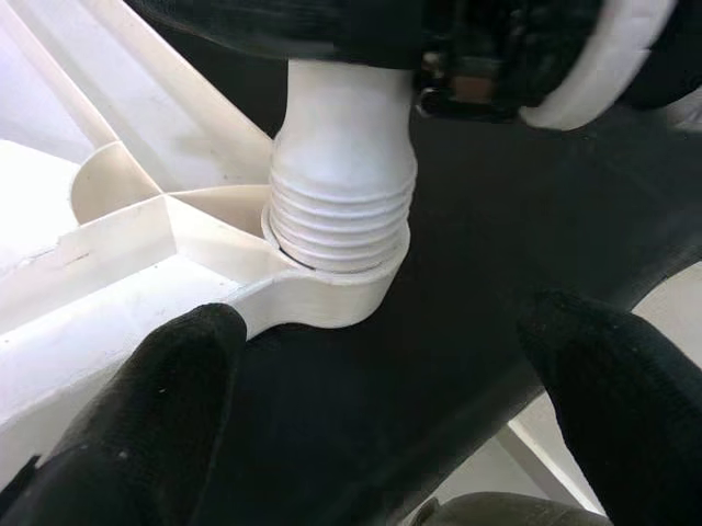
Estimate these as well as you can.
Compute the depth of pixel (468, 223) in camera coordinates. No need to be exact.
258 millimeters
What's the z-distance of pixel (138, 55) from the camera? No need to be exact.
256 millimeters
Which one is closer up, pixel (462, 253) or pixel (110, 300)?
pixel (110, 300)
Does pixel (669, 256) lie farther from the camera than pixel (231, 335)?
yes
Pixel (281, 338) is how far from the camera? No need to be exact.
193 millimeters
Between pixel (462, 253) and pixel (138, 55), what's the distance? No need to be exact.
216 millimeters
